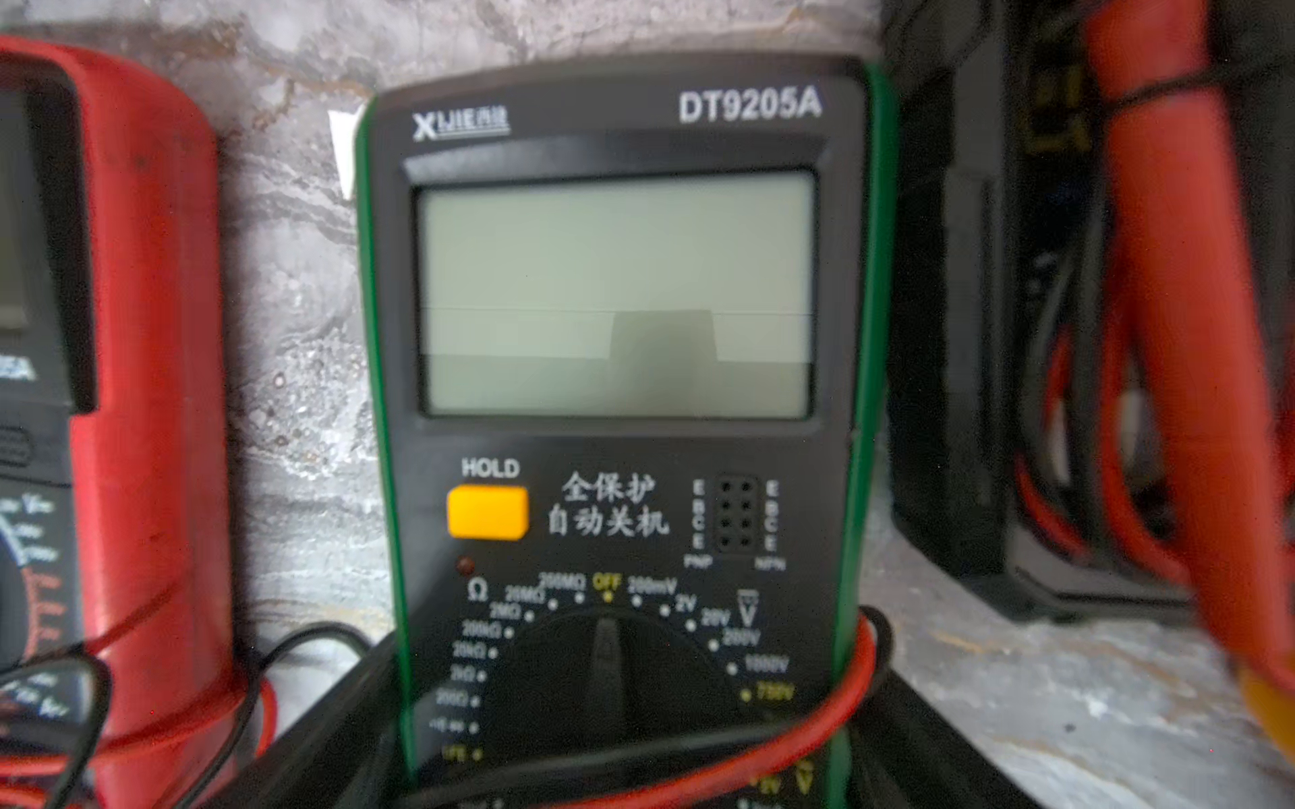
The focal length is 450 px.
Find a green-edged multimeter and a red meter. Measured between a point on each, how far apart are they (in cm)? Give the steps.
Green-edged multimeter: pixel (627, 223), depth ≈ 6.7 cm
Red meter: pixel (114, 510), depth ≈ 9.6 cm
Offset across the image ≈ 11.8 cm
Depth offset = 9.6 - 6.7 = 2.9 cm
Distance = √(offset across the image² + depth offset²) = √(11.8² + 2.9²) = 12.2 cm
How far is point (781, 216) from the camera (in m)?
0.063
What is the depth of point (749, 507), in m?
0.066
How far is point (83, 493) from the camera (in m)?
0.094
